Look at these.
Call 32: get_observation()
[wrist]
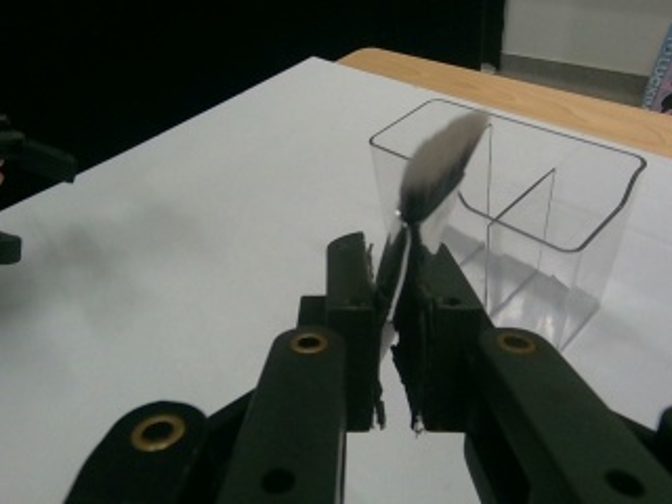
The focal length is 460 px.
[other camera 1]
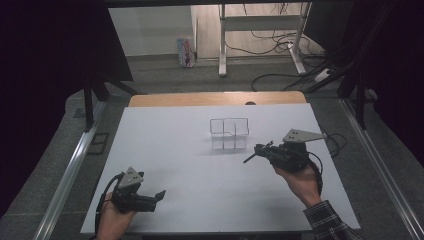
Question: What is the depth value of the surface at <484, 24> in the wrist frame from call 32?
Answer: 171.0 centimeters.

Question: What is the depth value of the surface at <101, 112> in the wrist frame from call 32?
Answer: 93.4 centimeters.

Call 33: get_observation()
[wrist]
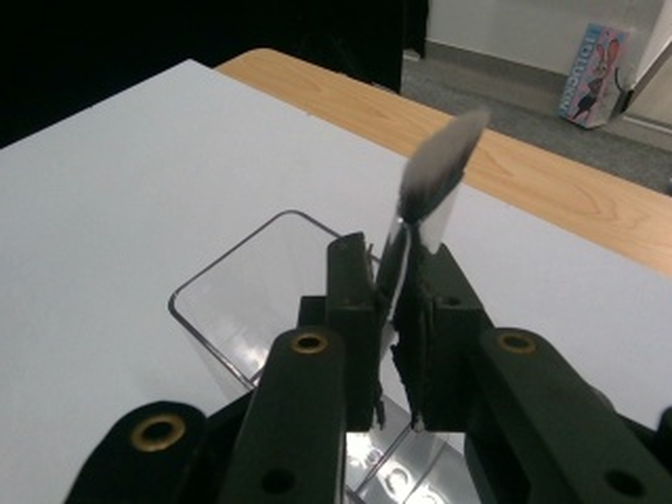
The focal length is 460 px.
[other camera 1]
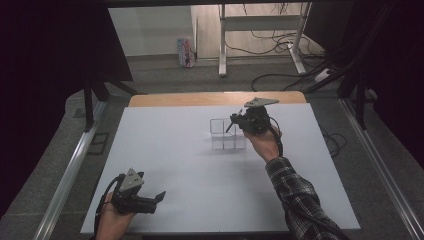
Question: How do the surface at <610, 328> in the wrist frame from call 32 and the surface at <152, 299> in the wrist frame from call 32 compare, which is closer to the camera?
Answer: The surface at <610, 328> in the wrist frame from call 32.

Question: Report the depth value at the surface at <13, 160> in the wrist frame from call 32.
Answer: 35.4 centimeters.

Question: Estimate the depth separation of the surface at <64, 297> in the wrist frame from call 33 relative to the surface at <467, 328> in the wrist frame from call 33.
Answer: 22.0 centimeters.

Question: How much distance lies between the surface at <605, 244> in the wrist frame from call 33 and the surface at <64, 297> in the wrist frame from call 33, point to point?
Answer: 36.3 centimeters.

